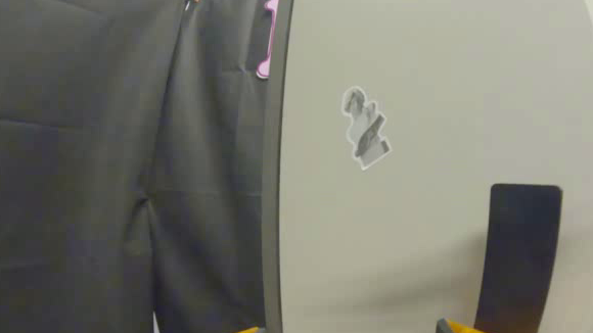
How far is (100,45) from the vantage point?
806 mm

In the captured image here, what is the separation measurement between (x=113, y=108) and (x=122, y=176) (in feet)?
0.747

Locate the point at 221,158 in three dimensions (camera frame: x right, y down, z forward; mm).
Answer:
(-219, -25, 927)

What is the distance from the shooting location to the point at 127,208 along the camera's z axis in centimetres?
88.6

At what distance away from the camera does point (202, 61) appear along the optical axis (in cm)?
100.4

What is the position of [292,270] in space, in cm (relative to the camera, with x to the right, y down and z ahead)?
(-0.6, 10.6, 28.2)

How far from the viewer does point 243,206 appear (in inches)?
35.05

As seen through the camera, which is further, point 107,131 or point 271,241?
point 107,131

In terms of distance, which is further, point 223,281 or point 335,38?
point 223,281

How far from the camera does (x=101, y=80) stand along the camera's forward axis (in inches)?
32.40

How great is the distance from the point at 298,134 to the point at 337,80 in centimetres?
6.4

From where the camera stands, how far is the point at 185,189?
3.077 feet

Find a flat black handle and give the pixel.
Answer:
(517,258)

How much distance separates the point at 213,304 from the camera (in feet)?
2.901

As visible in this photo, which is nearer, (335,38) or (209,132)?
(335,38)

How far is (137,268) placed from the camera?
87.8 centimetres

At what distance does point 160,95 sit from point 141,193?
1.212ft

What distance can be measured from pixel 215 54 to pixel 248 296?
33.59 inches
